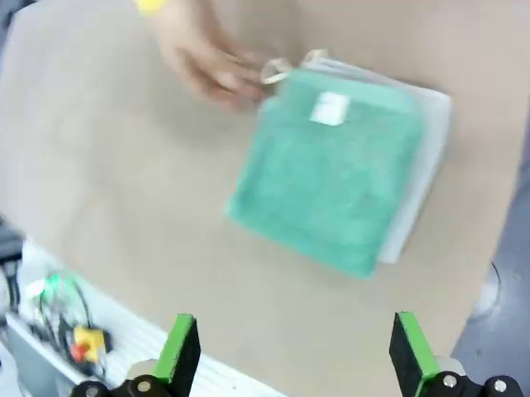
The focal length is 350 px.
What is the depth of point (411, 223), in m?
0.344
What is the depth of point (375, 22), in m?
0.349
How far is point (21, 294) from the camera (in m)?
0.765
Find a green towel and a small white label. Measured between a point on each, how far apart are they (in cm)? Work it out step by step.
Green towel: pixel (335, 167), depth ≈ 33.2 cm
Small white label: pixel (328, 108), depth ≈ 33.1 cm
Offset in the image plane ≈ 6.1 cm
Depth offset = 33.2 - 33.1 = 0.1 cm
Distance = √(offset in the image plane² + depth offset²) = √(6.1² + 0.1²) = 6.1 cm
